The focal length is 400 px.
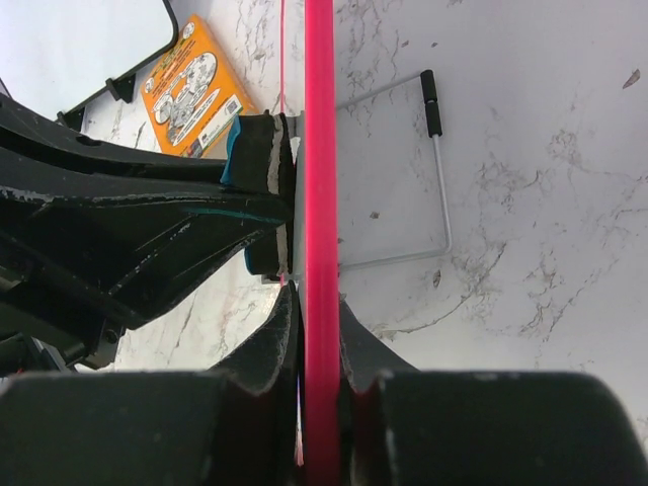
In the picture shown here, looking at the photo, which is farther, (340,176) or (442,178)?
(340,176)

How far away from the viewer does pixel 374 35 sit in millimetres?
361

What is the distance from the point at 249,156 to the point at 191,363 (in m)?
0.347

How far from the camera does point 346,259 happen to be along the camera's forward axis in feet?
1.120

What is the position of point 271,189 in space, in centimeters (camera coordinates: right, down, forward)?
(-2.0, -2.1, 15.7)

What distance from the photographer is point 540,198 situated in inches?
10.38

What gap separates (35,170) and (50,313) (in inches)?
2.07

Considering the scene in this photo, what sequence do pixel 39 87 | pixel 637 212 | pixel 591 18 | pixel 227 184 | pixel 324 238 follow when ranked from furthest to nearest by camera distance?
pixel 39 87 → pixel 591 18 → pixel 637 212 → pixel 227 184 → pixel 324 238

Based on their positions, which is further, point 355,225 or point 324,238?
point 355,225

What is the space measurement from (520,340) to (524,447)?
254 millimetres

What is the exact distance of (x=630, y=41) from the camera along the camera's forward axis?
0.813 ft

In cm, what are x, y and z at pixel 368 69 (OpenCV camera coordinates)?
(4.2, -15.9, 35.9)

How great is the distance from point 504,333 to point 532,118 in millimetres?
149

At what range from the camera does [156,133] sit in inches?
19.75

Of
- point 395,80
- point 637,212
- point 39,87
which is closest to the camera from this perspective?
point 637,212

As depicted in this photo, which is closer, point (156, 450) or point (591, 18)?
point (156, 450)

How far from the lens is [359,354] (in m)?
0.092

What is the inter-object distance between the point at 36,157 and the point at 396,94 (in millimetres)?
275

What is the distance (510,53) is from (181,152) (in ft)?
1.154

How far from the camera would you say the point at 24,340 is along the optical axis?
26.37 inches

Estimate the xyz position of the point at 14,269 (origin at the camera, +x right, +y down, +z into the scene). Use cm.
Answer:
(-10.2, 0.9, 13.0)

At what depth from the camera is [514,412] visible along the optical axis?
36 mm

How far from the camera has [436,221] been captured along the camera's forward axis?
0.990ft
